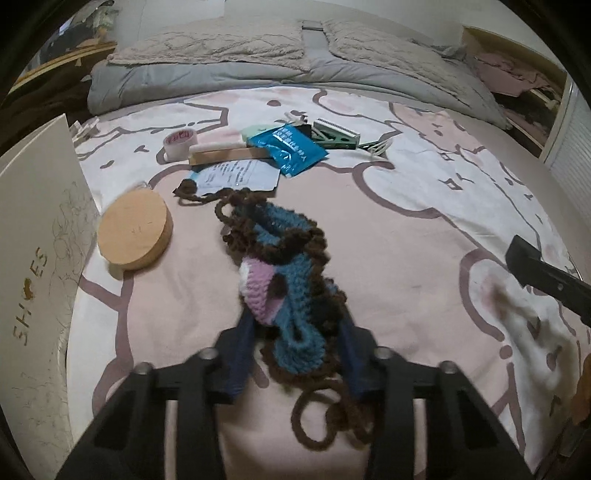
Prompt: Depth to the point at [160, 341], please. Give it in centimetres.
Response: approximately 10.8 centimetres

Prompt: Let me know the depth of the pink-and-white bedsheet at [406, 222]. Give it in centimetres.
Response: approximately 17.6 centimetres

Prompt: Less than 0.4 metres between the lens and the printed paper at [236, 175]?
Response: yes

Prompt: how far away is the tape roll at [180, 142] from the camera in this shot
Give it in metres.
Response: approximately 0.222 metres

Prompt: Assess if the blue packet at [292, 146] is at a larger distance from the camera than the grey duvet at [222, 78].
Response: no

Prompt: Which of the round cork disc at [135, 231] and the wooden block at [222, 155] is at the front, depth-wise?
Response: the round cork disc

